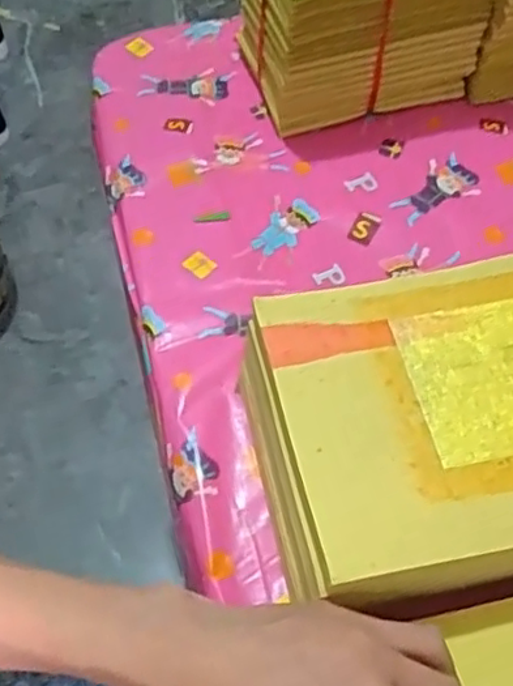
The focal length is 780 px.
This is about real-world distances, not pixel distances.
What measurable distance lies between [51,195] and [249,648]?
52.77 inches

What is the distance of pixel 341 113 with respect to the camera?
614 mm

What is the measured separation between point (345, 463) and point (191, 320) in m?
0.192

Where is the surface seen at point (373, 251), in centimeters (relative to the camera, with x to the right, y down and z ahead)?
(8.5, -6.7, 56.6)

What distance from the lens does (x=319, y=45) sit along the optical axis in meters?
0.557

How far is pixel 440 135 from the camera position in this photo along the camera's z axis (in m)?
0.624

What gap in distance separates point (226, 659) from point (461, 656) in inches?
5.18

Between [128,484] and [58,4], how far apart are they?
123.1 centimetres

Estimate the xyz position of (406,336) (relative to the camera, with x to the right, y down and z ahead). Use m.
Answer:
(0.082, -0.004, 0.427)

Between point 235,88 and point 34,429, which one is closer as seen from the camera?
point 235,88

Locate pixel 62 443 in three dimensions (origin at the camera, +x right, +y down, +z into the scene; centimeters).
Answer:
(-32.5, 16.8, 129.1)

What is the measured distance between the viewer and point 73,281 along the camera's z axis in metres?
1.451

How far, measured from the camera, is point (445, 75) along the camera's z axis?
0.612 metres

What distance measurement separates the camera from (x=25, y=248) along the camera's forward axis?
59.13 inches

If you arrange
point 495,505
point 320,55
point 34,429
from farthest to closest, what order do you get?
point 34,429, point 320,55, point 495,505

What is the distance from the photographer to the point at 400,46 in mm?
578

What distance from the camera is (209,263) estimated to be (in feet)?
1.822

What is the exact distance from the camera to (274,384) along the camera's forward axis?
40.3cm

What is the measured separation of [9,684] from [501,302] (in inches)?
16.96

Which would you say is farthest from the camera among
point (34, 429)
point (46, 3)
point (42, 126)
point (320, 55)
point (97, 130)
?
point (46, 3)

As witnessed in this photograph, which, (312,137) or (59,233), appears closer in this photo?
(312,137)

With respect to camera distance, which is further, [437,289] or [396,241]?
[396,241]

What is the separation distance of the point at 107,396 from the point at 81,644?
40.49 inches
